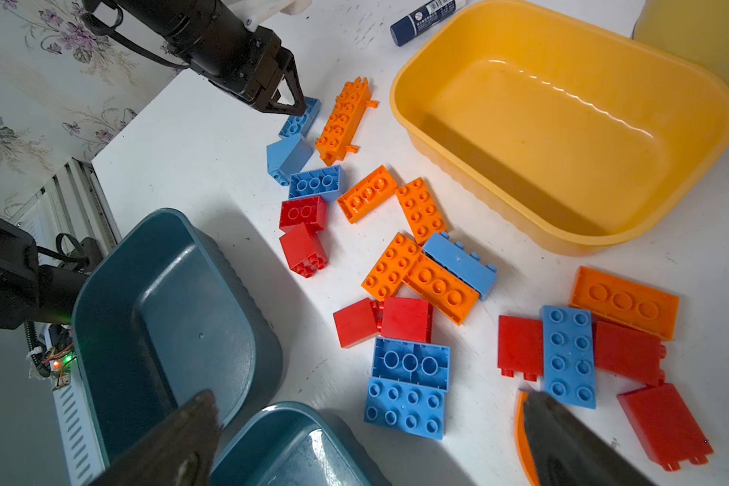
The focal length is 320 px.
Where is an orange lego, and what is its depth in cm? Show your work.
Pixel: (632, 304)
Endpoints: (619, 323), (632, 282)
Size in pixels = sqrt((632 - 619)**2 + (323 - 282)**2) = 43 px
True size ~ 3.2 cm
Distance = focal length * true size / size in pixels = 320 * 3.2 / 43 = 23.8 cm
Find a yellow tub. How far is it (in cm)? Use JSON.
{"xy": [576, 126], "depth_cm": 30.6}
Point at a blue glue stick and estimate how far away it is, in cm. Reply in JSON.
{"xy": [448, 3], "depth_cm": 40.1}
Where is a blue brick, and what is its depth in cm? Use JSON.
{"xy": [570, 384], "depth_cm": 22.5}
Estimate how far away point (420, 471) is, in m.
0.251
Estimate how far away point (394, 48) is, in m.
0.429
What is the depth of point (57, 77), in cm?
52.6
